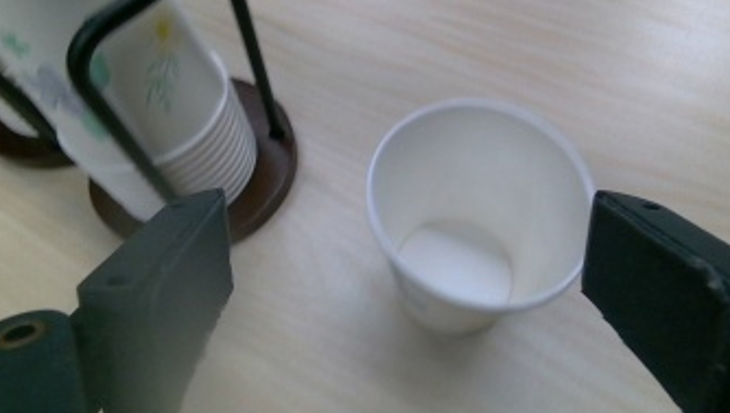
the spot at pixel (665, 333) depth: 3.0 inches
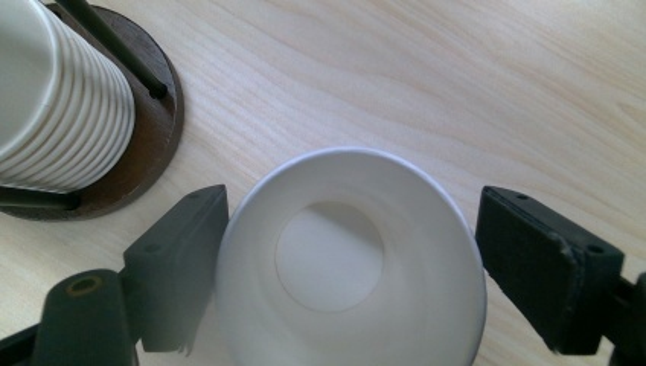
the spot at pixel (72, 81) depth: 4.4 inches
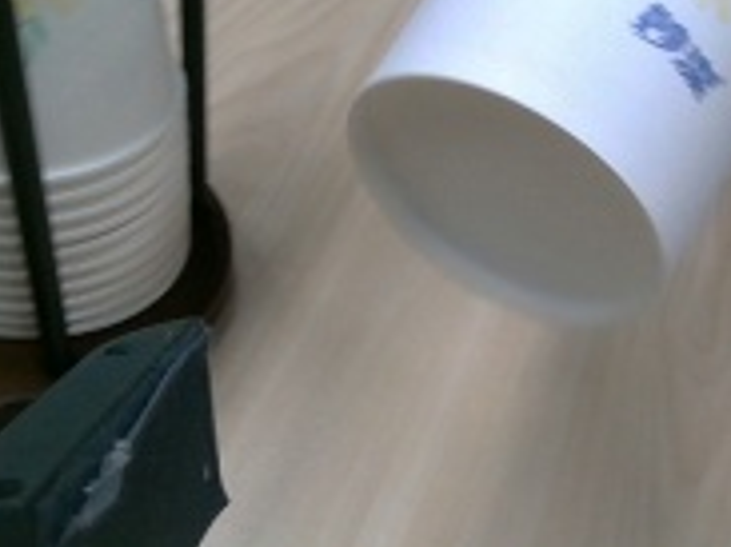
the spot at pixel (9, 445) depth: 2.9 inches
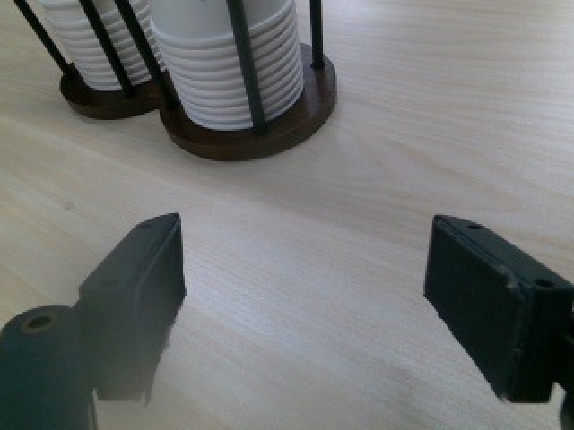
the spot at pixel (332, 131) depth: 8.4 inches
